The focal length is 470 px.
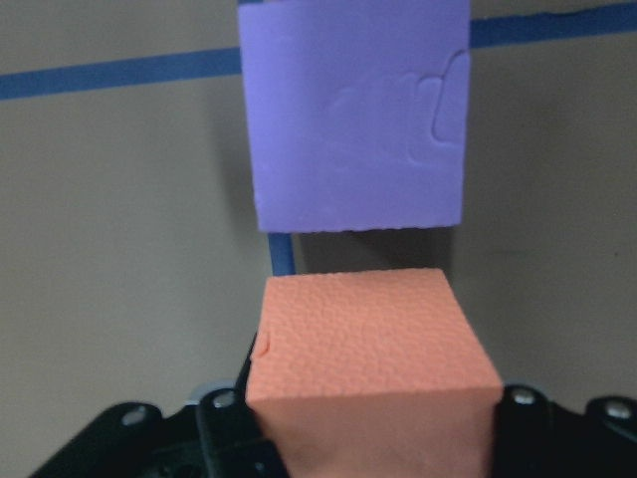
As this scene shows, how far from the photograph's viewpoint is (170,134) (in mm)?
198

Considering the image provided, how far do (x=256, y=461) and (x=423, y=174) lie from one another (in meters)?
0.084

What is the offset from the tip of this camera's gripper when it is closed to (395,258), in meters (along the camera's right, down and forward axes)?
(0.019, -0.029, 0.046)

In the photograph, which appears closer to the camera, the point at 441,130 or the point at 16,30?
the point at 441,130

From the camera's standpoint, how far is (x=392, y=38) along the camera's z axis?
0.120m

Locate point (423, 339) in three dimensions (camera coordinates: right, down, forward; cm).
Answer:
(2.7, 2.8, 12.8)

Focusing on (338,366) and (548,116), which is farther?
(548,116)

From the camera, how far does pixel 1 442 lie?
0.855ft

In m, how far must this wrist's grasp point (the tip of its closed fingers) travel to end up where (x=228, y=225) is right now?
0.086

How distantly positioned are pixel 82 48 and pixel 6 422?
206 mm

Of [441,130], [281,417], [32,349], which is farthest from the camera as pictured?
[32,349]

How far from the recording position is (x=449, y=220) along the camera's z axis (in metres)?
0.133

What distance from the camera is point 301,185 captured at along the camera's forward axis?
0.135 meters

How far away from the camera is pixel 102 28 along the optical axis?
0.187 m

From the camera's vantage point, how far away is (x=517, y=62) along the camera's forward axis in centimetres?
17.8

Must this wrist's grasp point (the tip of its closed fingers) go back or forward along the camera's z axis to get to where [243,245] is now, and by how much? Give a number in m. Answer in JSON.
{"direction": "forward", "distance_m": 0.052}

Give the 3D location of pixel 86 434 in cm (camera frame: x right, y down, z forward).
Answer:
(-5.0, 4.1, 9.6)

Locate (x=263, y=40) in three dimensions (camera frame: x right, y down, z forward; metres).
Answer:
(-0.017, -0.053, 0.125)

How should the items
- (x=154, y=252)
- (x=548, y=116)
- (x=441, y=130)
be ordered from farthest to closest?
(x=154, y=252) > (x=548, y=116) > (x=441, y=130)

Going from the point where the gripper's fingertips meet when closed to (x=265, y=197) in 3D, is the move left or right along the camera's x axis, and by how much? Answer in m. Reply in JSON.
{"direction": "left", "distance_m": 0.030}

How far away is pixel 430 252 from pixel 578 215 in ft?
0.204

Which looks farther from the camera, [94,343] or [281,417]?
[94,343]

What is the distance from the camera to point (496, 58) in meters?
0.178

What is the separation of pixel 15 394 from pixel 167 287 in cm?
11.4

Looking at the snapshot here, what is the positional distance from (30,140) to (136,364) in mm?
117

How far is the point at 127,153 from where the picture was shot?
20.3 cm

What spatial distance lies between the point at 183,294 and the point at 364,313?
0.376 feet
